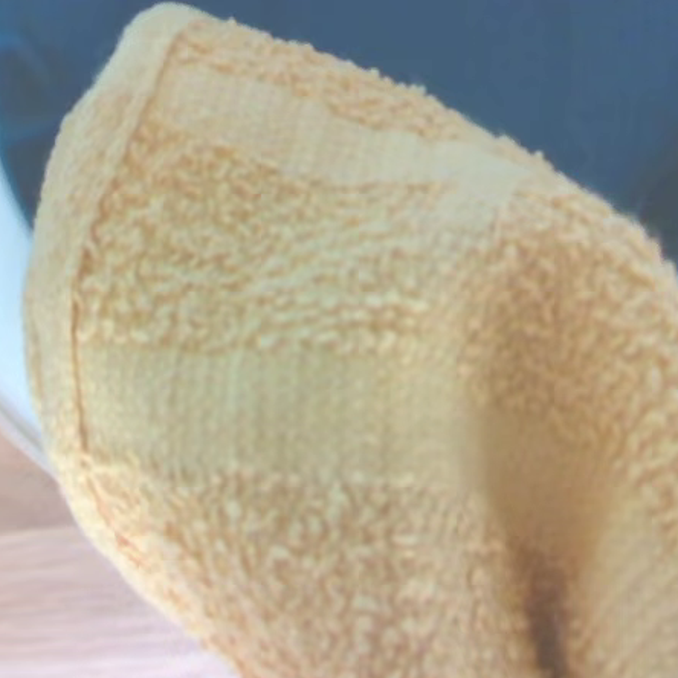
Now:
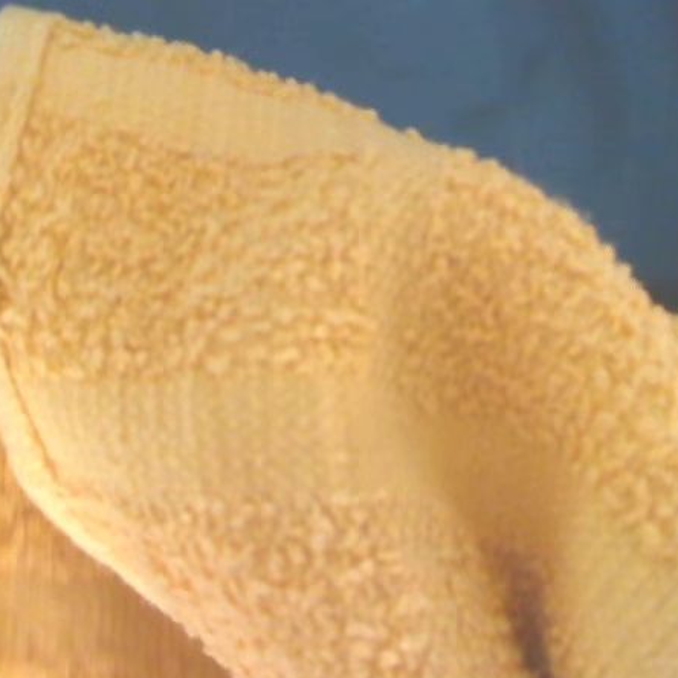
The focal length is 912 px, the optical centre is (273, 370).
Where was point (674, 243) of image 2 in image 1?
out of view
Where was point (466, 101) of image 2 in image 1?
out of view
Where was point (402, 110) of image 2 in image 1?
out of view
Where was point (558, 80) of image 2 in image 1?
out of view
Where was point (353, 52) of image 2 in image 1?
out of view
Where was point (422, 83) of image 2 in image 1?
out of view
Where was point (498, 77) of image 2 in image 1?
out of view
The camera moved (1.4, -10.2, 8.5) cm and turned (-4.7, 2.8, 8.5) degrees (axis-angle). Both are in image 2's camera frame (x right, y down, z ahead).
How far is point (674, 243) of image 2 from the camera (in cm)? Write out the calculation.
Match in image 1: out of view, so can't triangulate
Depth by eye ≈ 19.1 cm
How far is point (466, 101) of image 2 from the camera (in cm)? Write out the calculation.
Match in image 1: out of view, so can't triangulate
Depth by eye ≈ 18.1 cm
